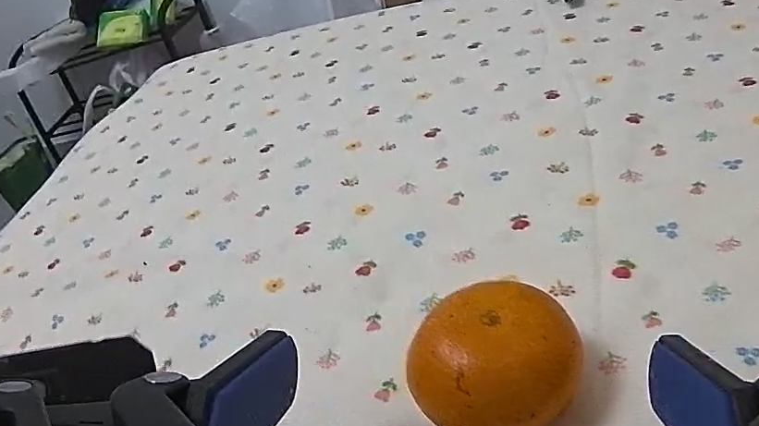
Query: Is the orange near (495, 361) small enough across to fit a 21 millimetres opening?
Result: no
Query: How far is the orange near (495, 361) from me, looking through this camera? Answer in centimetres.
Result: 16
